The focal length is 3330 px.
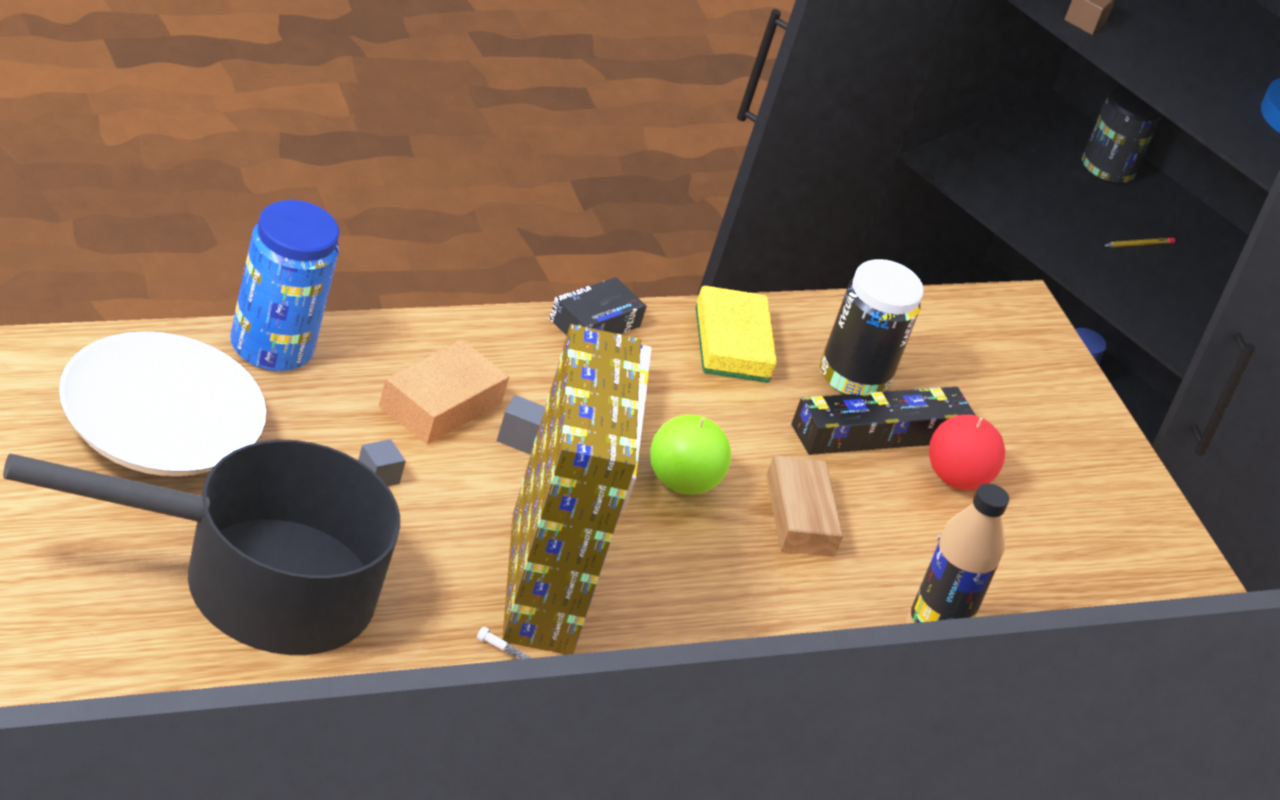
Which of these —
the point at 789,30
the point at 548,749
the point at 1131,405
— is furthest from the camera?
the point at 1131,405

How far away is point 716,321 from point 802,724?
29.49 inches

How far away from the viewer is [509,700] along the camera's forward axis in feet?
8.035

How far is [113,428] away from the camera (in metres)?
2.970

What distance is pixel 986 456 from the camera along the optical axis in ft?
10.389

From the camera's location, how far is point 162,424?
2.991 meters

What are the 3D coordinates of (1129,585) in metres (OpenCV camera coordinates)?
(0.465, 0.176, 3.162)

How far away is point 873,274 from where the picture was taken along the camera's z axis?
3222mm

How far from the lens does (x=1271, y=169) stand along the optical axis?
3.881 meters

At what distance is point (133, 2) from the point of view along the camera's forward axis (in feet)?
15.070

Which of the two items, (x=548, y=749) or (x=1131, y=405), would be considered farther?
(x=1131, y=405)

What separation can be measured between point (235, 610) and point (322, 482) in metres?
0.164

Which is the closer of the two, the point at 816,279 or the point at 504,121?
the point at 816,279

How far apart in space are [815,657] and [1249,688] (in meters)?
0.448

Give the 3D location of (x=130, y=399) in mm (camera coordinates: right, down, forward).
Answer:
(-460, 0, 3005)

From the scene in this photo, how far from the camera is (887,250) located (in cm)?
439.1

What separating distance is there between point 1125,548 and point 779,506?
1.173 ft
